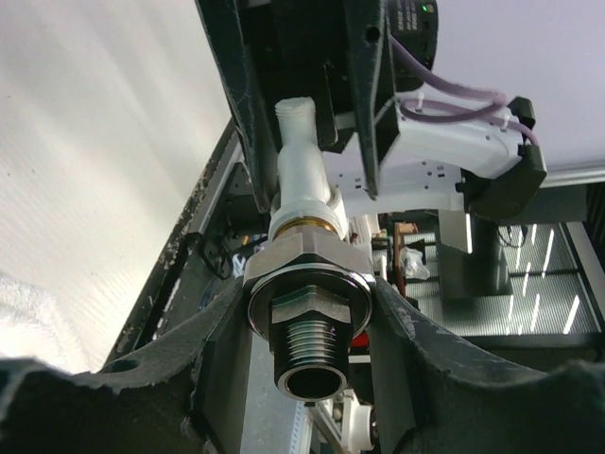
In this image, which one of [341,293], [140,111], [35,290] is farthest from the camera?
[140,111]

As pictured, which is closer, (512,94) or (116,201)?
(116,201)

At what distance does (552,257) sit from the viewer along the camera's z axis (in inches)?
161.38

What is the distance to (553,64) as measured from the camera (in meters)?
0.682

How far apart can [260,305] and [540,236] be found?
4.789 m

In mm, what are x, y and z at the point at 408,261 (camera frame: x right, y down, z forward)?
(873, 282, 3316)

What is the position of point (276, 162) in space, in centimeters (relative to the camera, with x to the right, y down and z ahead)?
(-1.3, -3.4, 21.4)

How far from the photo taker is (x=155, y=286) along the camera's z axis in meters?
0.473

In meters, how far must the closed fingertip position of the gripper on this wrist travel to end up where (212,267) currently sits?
0.430

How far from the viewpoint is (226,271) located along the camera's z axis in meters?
0.591

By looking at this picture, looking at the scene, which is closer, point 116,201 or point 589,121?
point 116,201

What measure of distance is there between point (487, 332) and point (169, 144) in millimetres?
4213

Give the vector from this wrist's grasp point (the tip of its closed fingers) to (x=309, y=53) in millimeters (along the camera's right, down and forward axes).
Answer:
(1, -116, 78)

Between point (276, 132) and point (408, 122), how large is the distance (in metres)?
0.205

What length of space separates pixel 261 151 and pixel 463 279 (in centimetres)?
429.4

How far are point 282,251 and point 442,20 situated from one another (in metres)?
0.678

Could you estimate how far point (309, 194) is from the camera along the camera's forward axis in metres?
0.167

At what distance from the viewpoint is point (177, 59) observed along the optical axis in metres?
0.543

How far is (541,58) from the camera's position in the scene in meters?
0.677

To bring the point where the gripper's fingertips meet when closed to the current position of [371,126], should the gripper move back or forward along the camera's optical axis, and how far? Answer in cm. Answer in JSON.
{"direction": "forward", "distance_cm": 4.4}

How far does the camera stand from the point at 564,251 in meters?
4.093

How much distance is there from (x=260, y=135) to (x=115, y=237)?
269 mm

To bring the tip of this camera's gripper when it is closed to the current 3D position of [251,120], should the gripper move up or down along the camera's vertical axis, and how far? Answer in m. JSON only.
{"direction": "up", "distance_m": 0.072}

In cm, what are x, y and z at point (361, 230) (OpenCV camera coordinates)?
(18.5, 1.0, 127.2)

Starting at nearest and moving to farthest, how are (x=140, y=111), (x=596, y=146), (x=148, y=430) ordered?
(x=148, y=430), (x=140, y=111), (x=596, y=146)

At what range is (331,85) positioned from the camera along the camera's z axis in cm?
24.0

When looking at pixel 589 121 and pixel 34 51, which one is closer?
pixel 34 51
